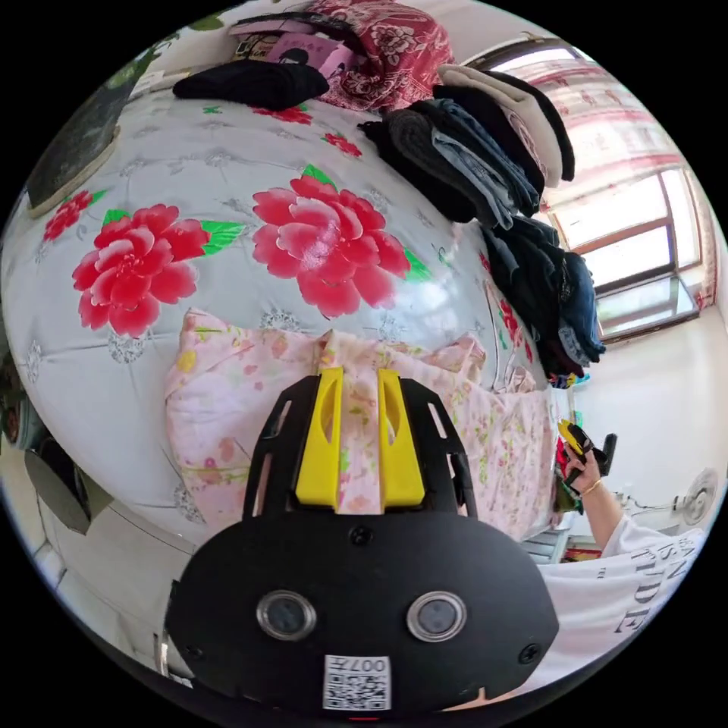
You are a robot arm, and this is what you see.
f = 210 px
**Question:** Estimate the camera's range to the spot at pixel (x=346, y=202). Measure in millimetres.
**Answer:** 247mm

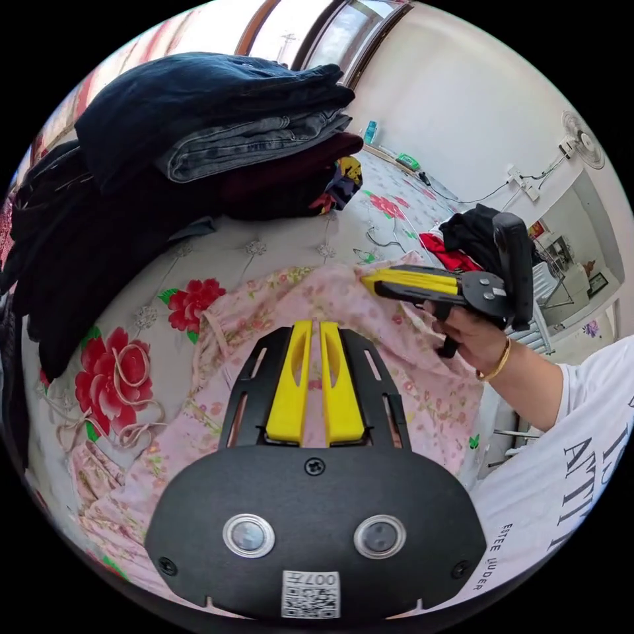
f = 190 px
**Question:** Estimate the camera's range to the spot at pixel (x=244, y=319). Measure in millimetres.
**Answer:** 213mm

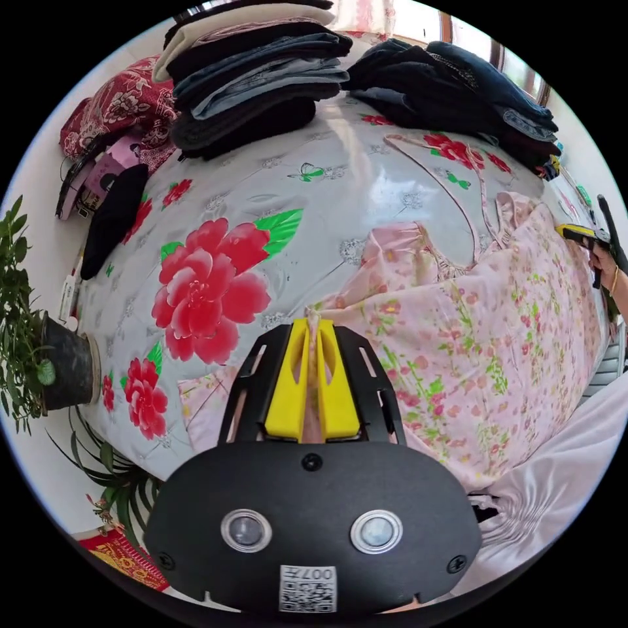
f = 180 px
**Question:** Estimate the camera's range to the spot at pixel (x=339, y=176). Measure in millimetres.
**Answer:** 233mm

